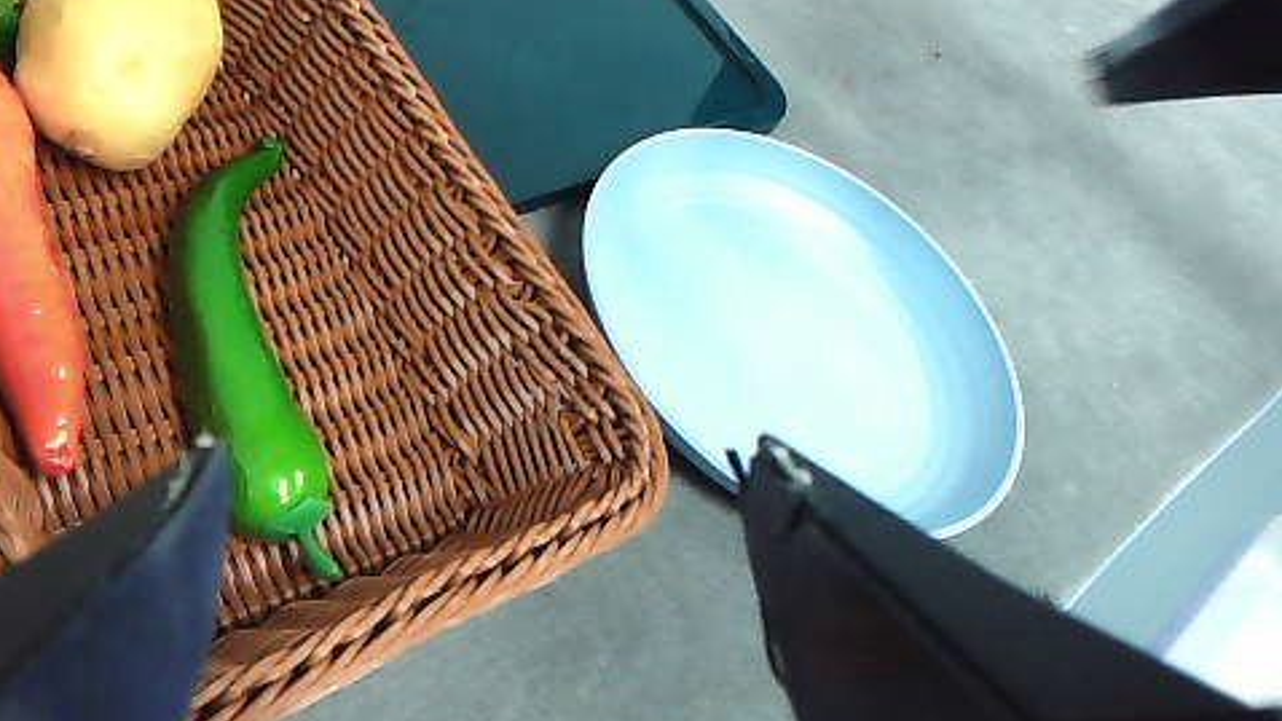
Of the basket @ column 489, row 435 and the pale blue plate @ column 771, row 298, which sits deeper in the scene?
It would be the pale blue plate.
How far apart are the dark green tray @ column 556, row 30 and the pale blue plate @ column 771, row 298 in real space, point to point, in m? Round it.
I get 0.16 m.
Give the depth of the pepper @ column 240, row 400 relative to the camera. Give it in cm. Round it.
Roughly 35 cm.
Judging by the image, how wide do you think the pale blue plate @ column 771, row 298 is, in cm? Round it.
It's about 20 cm across.
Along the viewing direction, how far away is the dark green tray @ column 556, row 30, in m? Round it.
The dark green tray @ column 556, row 30 sits about 0.58 m away.
